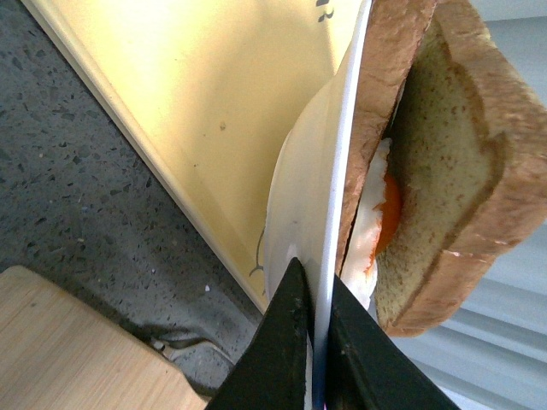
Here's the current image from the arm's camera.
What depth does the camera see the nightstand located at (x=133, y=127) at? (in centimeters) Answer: Not in the image
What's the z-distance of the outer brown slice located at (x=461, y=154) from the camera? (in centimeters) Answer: 9.2 centimeters
